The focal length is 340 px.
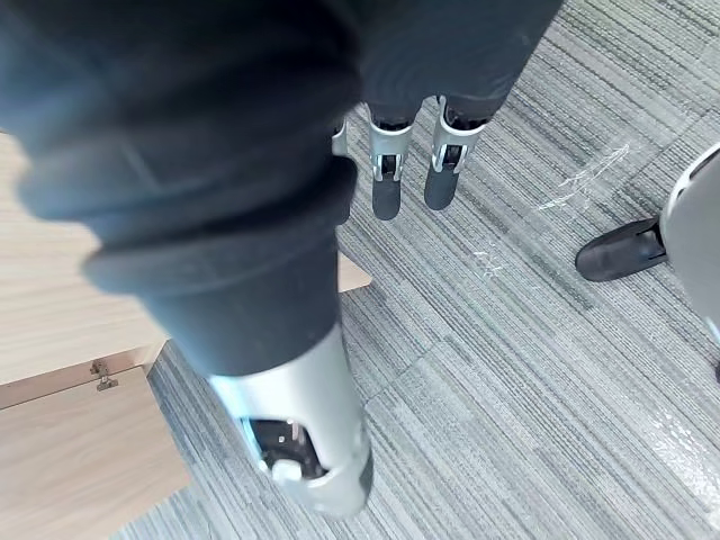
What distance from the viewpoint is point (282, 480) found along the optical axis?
58 millimetres

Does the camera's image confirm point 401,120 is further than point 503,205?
No

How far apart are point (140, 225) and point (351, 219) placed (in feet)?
2.342

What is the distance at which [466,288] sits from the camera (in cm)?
62.9

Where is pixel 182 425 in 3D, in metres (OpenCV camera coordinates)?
(-0.622, 0.530, 1.270)

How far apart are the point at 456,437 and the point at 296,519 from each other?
25.05 inches

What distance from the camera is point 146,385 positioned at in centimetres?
116.0

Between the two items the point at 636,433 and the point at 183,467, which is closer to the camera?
the point at 636,433

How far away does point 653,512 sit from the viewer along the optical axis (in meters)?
0.516

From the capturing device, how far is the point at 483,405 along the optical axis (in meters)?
0.639

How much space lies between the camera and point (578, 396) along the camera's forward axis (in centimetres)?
55.5

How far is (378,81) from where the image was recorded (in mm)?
74

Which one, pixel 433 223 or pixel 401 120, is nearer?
pixel 401 120

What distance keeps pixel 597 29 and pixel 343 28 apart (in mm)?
664

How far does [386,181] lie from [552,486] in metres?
0.670

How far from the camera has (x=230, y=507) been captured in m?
1.231

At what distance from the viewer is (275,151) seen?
43mm

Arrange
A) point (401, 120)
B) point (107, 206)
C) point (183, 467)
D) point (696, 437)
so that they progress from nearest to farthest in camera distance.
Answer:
point (107, 206), point (401, 120), point (696, 437), point (183, 467)

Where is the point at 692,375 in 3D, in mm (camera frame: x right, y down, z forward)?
(486, 130, 475)

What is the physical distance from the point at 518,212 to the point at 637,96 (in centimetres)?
21.5

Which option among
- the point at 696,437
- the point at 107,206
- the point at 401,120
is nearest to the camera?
the point at 107,206

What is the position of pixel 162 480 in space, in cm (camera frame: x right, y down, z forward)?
(-56.7, 59.7, 103.0)

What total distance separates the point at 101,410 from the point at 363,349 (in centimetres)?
84.6
